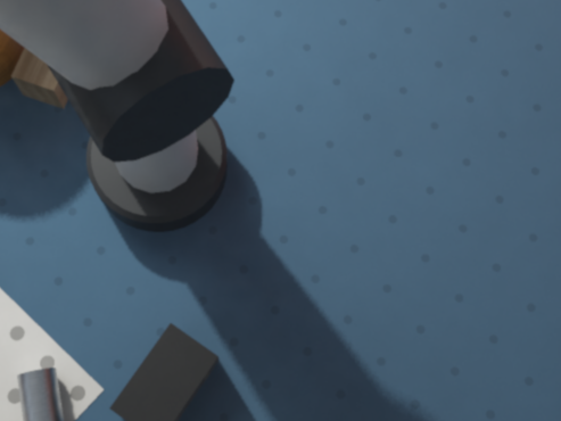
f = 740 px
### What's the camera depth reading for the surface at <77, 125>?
576 millimetres

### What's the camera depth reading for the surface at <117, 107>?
346 millimetres

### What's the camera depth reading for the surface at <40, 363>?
525 millimetres

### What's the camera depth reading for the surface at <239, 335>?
541 millimetres

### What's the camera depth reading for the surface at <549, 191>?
586 millimetres

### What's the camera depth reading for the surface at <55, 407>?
498 millimetres

